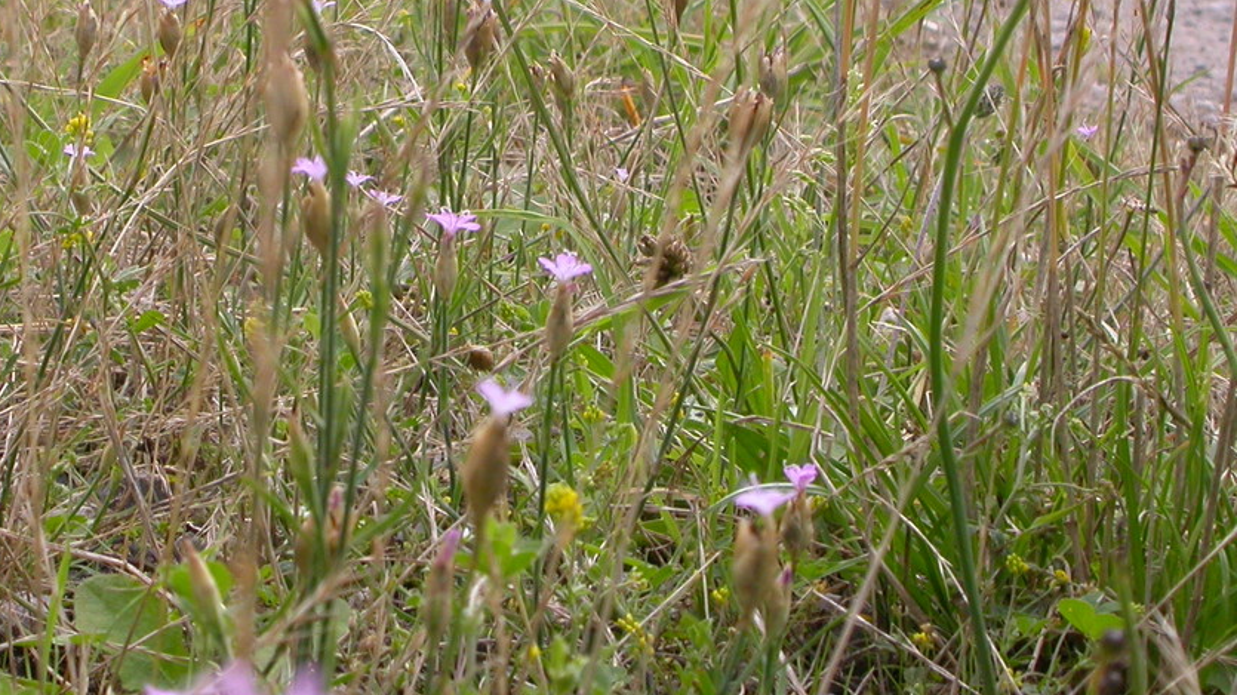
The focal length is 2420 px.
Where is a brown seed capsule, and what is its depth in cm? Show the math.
Position in the image: (485, 470)
Endpoints: (476, 534), (494, 415)
Apparent size = sqrt((494 - 476)^2 + (534 - 415)^2) = 120 px
Real size ≈ 1.3 cm
Distance from the camera = focal length * real size / apparent size = 2420 * 1.3 / 120 = 26.2 cm
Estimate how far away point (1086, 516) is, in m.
0.363
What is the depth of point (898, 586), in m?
0.366
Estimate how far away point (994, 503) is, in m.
0.379
